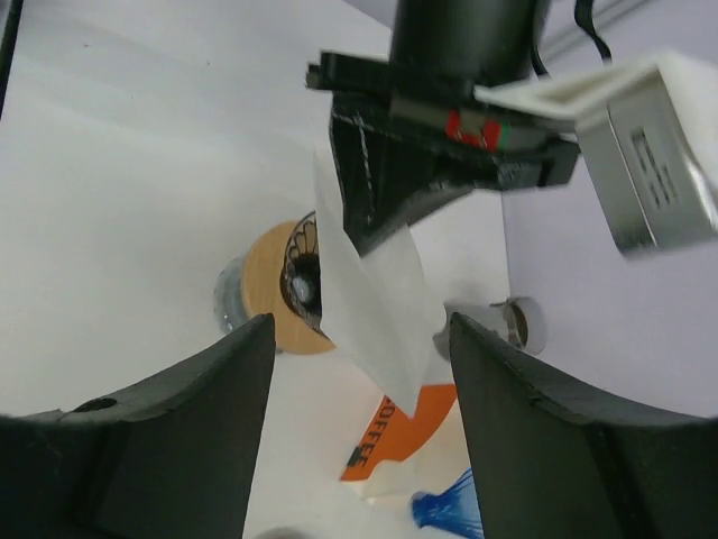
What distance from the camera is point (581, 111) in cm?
12.2

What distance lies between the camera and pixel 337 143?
0.212 m

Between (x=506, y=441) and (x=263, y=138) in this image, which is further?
(x=263, y=138)

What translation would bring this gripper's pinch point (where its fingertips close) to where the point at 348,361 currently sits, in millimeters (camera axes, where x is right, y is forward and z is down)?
(-18, 376, 89)

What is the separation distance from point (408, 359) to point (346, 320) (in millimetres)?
37

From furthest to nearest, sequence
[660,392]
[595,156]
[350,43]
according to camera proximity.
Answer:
[350,43], [660,392], [595,156]

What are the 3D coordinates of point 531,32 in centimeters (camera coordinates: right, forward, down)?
(5.8, 15.2, -8.4)

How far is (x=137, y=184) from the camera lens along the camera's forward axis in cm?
41.6

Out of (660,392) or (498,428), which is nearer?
(498,428)

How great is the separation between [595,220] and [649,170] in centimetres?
62.8

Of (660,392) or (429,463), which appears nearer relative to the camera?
(429,463)

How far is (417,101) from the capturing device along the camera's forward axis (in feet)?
0.501

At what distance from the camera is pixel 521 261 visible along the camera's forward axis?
0.765m

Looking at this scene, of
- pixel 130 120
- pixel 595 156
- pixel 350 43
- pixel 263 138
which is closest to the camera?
pixel 595 156

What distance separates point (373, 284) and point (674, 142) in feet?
0.468

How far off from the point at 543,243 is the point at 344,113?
623mm

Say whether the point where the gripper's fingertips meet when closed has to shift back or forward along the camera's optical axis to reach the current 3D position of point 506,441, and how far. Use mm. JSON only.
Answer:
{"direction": "back", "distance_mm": 61}

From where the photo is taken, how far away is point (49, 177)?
373mm

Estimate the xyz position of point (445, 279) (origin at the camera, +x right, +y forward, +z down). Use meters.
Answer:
(0.123, 0.661, 0.010)

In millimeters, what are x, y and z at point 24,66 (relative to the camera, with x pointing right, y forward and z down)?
(-296, 378, -179)

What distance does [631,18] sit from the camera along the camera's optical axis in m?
0.671

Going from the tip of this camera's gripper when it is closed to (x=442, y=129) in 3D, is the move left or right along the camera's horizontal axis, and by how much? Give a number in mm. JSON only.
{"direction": "right", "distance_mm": 28}

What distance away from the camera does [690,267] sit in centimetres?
55.9

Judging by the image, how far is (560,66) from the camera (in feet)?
2.511

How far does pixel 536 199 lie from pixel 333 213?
62.2 cm

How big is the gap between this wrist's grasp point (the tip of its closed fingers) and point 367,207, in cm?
8.5

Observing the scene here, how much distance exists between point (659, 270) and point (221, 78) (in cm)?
60.9
